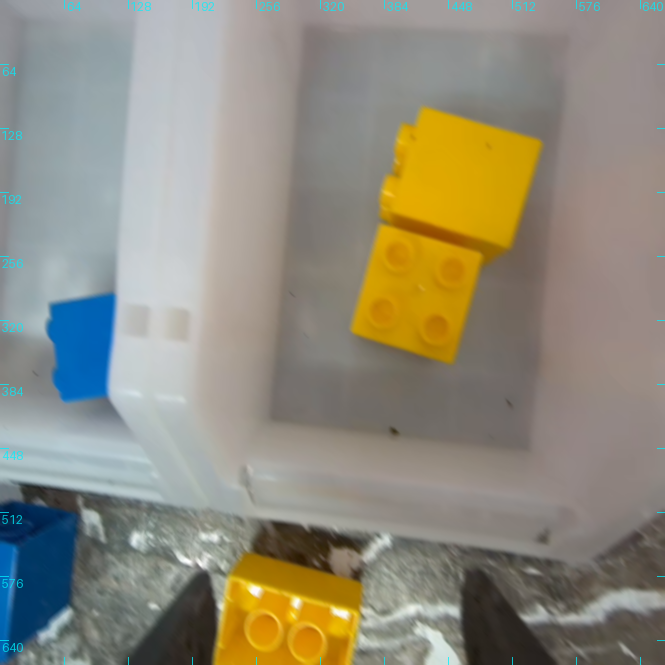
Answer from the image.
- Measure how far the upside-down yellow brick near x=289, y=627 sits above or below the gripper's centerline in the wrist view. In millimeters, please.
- down: 65 mm
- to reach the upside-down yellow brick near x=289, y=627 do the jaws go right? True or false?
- false
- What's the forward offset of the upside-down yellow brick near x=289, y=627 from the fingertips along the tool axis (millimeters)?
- 35 mm
